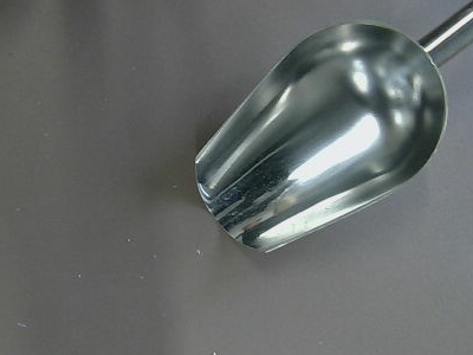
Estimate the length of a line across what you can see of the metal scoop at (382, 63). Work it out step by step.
Actual span ≈ 7.7 cm
Edge pixels: (346, 24), (443, 128)
Span in pixels = √((443 - 346)² + (128 - 24)²) = 142 px
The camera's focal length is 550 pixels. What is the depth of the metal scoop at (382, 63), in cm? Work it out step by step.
Depth = focal length × actual span / span in pixels = 550 × 7.7 / 142 = 29.8 cm
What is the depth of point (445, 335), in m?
0.329
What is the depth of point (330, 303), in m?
0.331
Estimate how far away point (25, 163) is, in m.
0.338
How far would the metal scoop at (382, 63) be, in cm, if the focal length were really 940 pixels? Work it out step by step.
Depth = focal length × actual span / span in pixels = 940 × 7.7 / 142 = 51.0 cm
